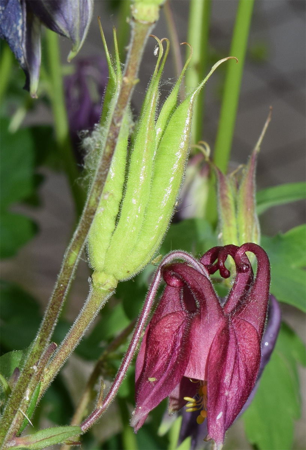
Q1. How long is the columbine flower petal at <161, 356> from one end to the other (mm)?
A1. 24 millimeters.

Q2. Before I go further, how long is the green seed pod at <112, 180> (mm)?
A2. 41 millimeters.

